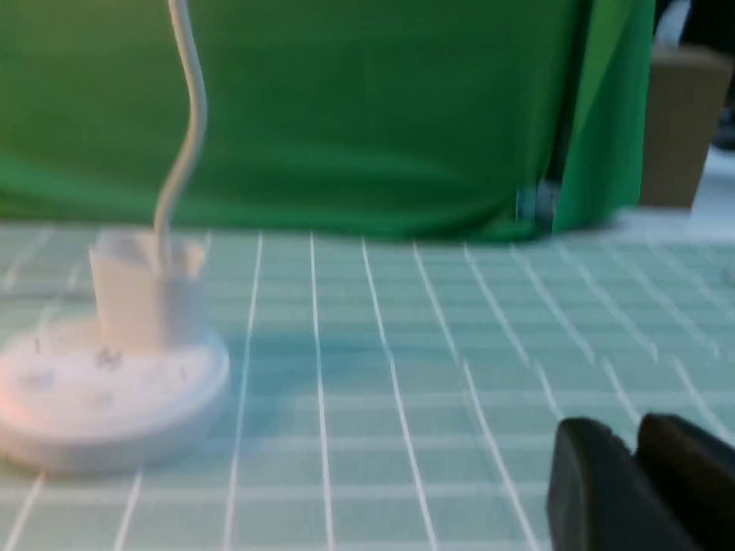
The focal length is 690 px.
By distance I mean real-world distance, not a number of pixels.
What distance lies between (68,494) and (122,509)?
1.17 inches

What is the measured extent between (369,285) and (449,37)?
0.748 feet

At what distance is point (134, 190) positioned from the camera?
2.106ft

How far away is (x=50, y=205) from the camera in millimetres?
634

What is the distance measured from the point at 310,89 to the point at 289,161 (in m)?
0.068

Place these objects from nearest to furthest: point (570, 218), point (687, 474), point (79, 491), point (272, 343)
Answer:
point (687, 474)
point (79, 491)
point (272, 343)
point (570, 218)

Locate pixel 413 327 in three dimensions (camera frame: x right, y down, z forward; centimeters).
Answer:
(3.4, 3.9, 51.0)

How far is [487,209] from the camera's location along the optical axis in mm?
669

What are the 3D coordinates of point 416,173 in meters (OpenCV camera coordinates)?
(0.046, -0.096, 0.653)

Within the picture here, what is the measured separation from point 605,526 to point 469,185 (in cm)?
59.6

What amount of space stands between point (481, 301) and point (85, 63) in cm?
39.0

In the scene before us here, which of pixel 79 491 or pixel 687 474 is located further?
pixel 79 491

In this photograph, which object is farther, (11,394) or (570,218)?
(570,218)

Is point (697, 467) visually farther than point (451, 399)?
No

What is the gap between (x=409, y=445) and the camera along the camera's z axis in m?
0.390

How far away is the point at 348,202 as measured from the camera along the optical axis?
0.661 meters

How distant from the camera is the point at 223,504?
34.0cm

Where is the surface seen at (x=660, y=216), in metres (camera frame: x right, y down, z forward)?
(0.318, -0.064, 0.760)

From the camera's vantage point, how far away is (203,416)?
0.377 meters

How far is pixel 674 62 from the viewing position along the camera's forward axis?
0.729 metres

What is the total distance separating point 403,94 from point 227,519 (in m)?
0.415

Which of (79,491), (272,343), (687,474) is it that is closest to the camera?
(687,474)

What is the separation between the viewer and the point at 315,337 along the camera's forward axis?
0.489m
